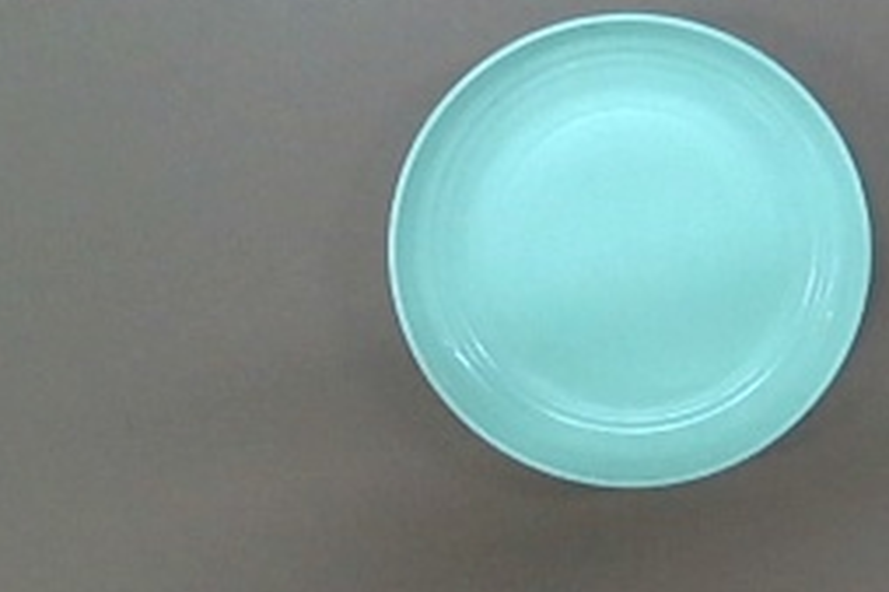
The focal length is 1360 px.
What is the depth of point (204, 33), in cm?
56.4
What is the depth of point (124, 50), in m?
0.564
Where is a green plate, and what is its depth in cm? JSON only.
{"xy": [631, 222], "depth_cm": 57.5}
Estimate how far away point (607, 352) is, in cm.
58.4
